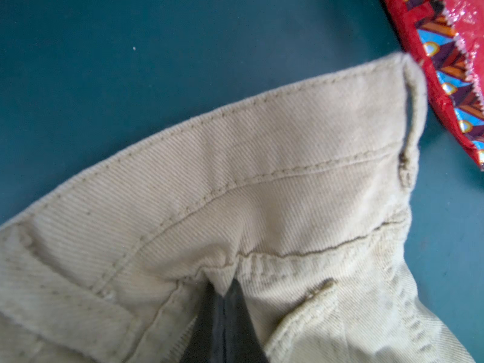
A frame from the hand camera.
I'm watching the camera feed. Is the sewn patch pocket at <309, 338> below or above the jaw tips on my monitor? below
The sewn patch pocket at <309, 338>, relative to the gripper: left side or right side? right
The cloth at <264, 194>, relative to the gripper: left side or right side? right
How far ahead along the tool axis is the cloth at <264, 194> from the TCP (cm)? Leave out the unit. 2.1
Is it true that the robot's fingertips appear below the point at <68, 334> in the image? no
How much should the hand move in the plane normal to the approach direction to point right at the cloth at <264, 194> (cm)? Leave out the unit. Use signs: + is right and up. 1.9, 3.8
